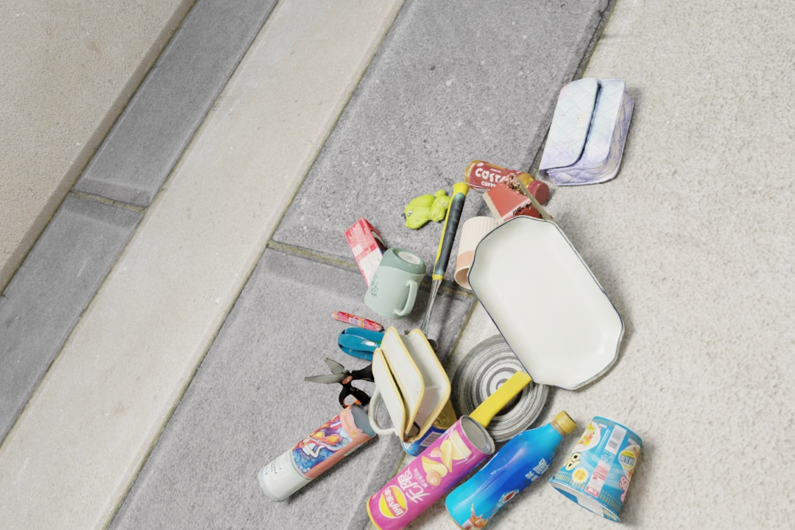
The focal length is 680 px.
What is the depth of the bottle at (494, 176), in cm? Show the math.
Opposite edges: (464, 172), (549, 191)
Physical size ~ 16.0 cm
Size in the image = sqrt((549 - 464)**2 + (191 - 172)**2) = 87 px
Distance = focal length * physical size / size in the image = 680 * 16.0 / 87 = 125.1 cm
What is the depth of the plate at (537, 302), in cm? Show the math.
Opposite edges: (495, 227), (596, 379)
Physical size ~ 27.2 cm
Size in the image = sqrt((596 - 495)**2 + (379 - 227)**2) = 182 px
Distance = focal length * physical size / size in the image = 680 * 27.2 / 182 = 101.6 cm
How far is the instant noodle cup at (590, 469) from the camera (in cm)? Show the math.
Opposite edges: (628, 427), (579, 505)
Physical size ~ 12.0 cm
Size in the image = sqrt((628 - 579)**2 + (505 - 427)**2) = 92 px
Distance = focal length * physical size / size in the image = 680 * 12.0 / 92 = 88.7 cm
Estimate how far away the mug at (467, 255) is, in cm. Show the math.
Opposite edges: (490, 216), (461, 286)
Physical size ~ 13.4 cm
Size in the image = sqrt((490 - 461)**2 + (286 - 216)**2) = 76 px
Distance = focal length * physical size / size in the image = 680 * 13.4 / 76 = 119.9 cm
